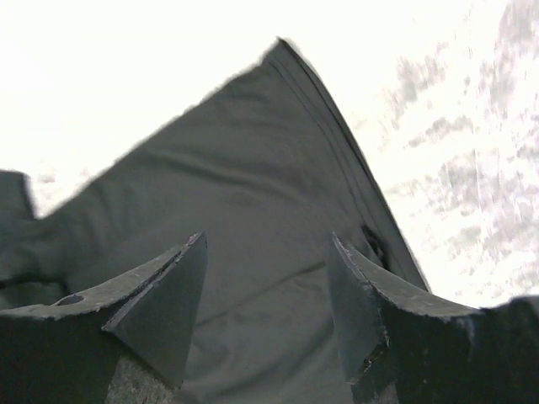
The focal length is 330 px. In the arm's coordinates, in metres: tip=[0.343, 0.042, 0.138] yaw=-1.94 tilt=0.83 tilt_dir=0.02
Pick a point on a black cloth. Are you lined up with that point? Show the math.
Black cloth: at (261, 168)
Spot straight below the gripper: (333, 205)
Offset right in the image: about -0.062 m
Offset up in the image: about 0.028 m
Image right, in the arm's axes = (cos(yaw), sin(yaw)) = (cos(-1.94), sin(-1.94)) = (-0.361, -0.933)
Image up, in the arm's axes = (-sin(yaw), cos(yaw)) = (0.933, -0.361)
Move = offset right * image right + offset up * image up = -0.062 * (-0.361, -0.933) + 0.028 * (0.933, -0.361) = (0.049, 0.048) m
Goal = tip + move = (0.343, 0.042) + (0.049, 0.048) = (0.392, 0.090) m
Length of the move = sqrt(0.049^2 + 0.048^2) = 0.069 m
Lined up (within 0.02 m)? 0.069 >= 0.02, so no
